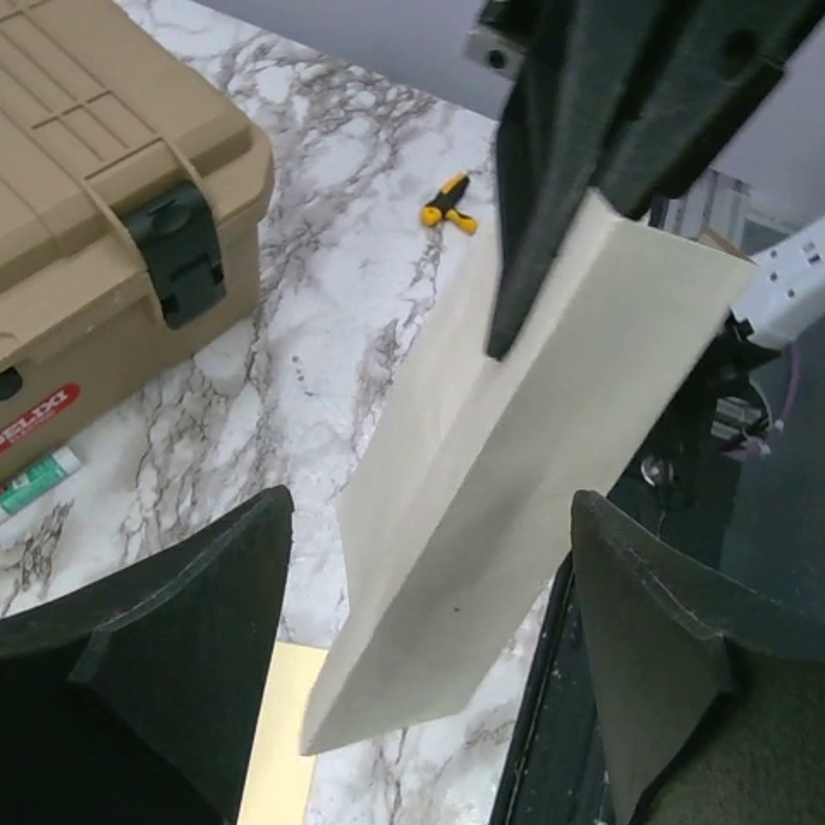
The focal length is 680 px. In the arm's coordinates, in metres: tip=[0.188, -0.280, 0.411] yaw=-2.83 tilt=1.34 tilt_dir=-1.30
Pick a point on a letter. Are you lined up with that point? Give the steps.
Letter: pixel (490, 497)
Where the gripper would land if lowered straight down: (413, 551)
Error right in the image ≈ 0.019 m
Error up in the image ≈ 0.012 m
Image right, in the arm's axes = (cos(yaw), sin(yaw)) = (cos(-2.83), sin(-2.83)) = (-0.952, -0.307)
Image up, in the arm's axes = (-sin(yaw), cos(yaw)) = (0.307, -0.952)
Move = error right × image right + error up × image up = 0.019 × (-0.952, -0.307) + 0.012 × (0.307, -0.952) = (-0.014, -0.017) m
Goal = tip + move = (0.188, -0.280) + (-0.014, -0.017) = (0.174, -0.297) m
Distance to move = √((-0.014)² + (-0.017)²) = 0.022 m
Lined up (within 0.02 m)? 0.022 ≥ 0.02, so no
